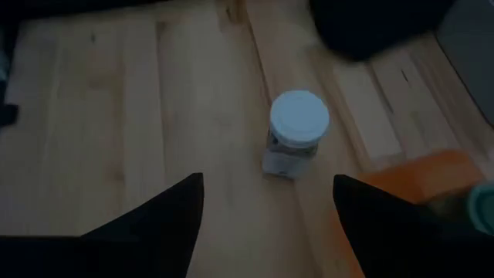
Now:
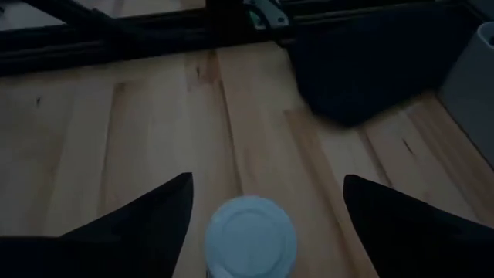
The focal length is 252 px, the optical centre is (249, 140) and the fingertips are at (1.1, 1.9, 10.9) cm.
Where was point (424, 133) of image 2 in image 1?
[419, 66]
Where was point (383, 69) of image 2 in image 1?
[391, 9]
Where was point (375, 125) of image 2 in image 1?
[379, 59]
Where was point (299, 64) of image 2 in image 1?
[318, 5]
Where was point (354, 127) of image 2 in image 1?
[362, 60]
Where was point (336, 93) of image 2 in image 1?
[350, 30]
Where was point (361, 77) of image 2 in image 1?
[372, 16]
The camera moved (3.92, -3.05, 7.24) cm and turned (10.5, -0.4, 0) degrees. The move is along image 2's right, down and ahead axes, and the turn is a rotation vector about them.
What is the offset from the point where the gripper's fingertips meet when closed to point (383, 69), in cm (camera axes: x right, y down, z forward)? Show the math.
Same point in image 1: (391, 9)
Lens distortion: small
With the camera's turn undone = (391, 9) rotated by (-10.5, 0.4, 0) degrees = (383, 63)
Shift in y = 63 - 69 = -6 px, too small to triangulate
Depth: about 30.1 cm
Right of the camera = (x - centre x) * depth / focal length = (383 - 249) * 30.1 / 252 = 16.0 cm
Down from the camera = (y - centre y) * depth / focal length = (69 - 140) * 30.1 / 252 = -8.5 cm
Offset = (right, down, depth) - fingertips = (16.0, -8.5, 30.1) - (1.1, 1.9, 10.9) = (14.9, -10.4, 19.2) cm
Would the fingertips close on that exact spot? no
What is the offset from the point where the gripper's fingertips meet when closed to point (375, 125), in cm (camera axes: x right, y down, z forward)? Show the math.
Same point in image 1: (379, 59)
Lens distortion: small
With the camera's turn undone = (379, 59) rotated by (-10.5, 0.4, 0) degrees = (376, 107)
Shift in y = 107 - 125 = -18 px
Pixels from centre = 107 - 140 = -33 px
Depth = (focal length * move down - pixels from centre * move ahead) / shift = (252 * (-3.05) - (-33) * 7.24) / (-18) = (-768.6 - (-238.92)) / (-18) = -529.68 / (-18) = 29.4 cm
Right of the camera = (x - centre x) * depth / focal length = (375 - 249) * 29.4 / 252 = 14.7 cm
Down from the camera = (y - centre y) * depth / focal length = (125 - 140) * 29.4 / 252 = -1.8 cm
Offset = (right, down, depth) - fingertips = (14.7, -1.8, 29.4) - (1.1, 1.9, 10.9) = (13.6, -3.7, 18.5) cm
Would the fingertips close on that exact spot? no
